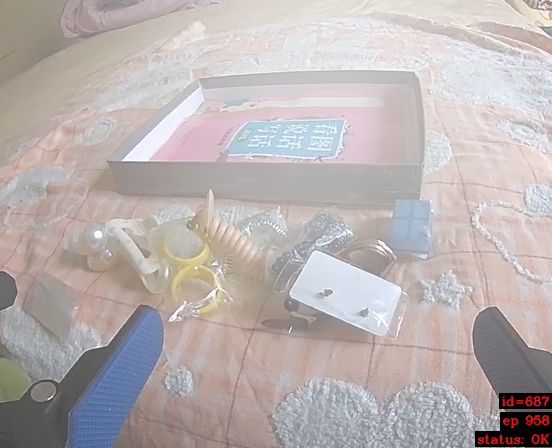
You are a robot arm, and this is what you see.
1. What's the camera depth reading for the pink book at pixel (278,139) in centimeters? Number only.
40.7
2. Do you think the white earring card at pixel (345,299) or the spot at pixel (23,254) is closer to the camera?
white earring card at pixel (345,299)
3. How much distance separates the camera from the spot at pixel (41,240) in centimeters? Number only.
35.8
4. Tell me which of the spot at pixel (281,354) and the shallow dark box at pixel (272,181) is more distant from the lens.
shallow dark box at pixel (272,181)
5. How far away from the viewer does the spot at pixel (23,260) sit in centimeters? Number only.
34.3
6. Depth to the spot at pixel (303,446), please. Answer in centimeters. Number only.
20.1
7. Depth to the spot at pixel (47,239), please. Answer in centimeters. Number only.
35.7
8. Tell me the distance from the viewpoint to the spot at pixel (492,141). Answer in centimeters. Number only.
34.4
